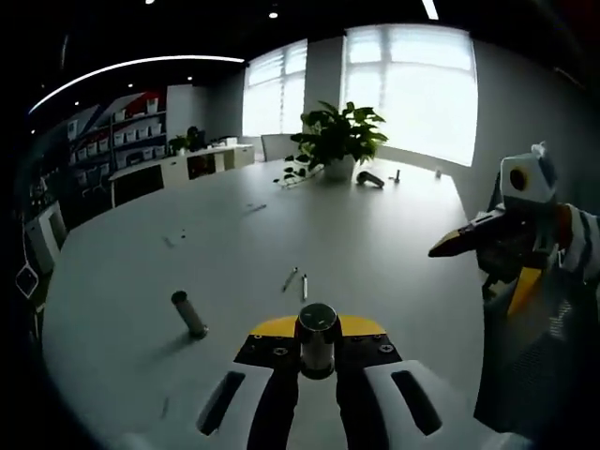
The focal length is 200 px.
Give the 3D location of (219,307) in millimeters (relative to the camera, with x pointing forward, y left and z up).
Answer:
(234, 128, -104)

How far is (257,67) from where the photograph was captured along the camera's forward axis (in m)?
2.977

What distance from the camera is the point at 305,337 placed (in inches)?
3.90

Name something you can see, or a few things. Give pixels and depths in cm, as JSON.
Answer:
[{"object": "pin", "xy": [319, 336], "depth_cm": 9.6}]

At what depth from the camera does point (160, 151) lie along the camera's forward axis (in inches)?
133.51

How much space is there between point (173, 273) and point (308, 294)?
23.6cm

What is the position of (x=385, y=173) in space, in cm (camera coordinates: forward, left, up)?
(111.2, -43.1, 33.7)

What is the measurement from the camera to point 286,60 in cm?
256.5

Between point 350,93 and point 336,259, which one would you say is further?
point 350,93

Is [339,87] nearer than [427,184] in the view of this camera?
No

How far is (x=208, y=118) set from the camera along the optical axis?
14.190 ft

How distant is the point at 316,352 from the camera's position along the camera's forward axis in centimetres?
10.5

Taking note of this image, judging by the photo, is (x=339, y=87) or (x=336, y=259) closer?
(x=336, y=259)

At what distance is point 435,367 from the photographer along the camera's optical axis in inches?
6.18

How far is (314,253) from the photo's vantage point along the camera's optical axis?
0.362 m

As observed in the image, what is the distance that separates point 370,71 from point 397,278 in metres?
2.702

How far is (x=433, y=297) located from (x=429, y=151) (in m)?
2.251

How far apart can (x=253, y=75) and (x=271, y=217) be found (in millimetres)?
4278
